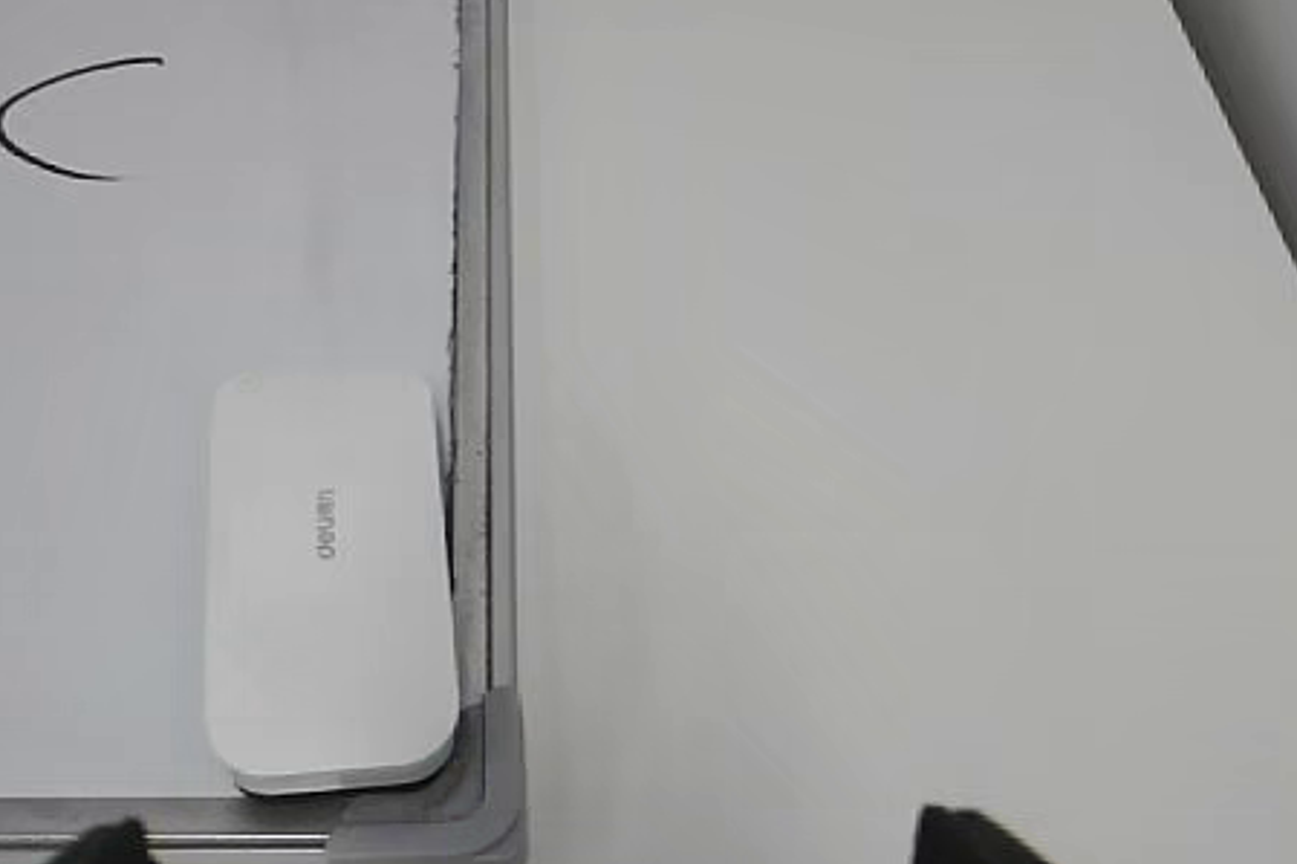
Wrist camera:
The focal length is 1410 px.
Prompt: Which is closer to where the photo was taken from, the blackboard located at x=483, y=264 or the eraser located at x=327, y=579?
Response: Closer: the eraser

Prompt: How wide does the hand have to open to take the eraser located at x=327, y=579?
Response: 2.5 in wide.

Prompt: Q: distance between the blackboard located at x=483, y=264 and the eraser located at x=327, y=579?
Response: About 5.5 in apart.

